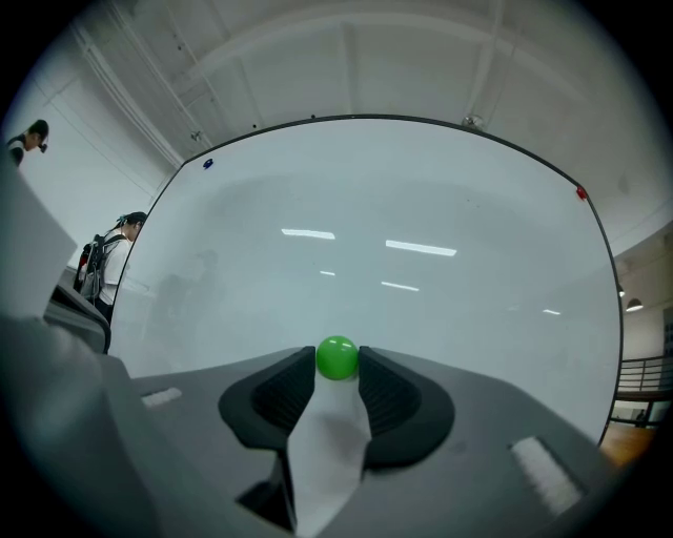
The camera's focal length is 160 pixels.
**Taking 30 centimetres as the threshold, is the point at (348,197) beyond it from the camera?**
No

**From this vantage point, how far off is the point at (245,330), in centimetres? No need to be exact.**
12

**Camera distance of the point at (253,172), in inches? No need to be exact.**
8

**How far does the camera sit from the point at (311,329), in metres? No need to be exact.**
0.11

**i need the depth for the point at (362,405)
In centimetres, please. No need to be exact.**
9

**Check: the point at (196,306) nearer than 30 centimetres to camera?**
Yes

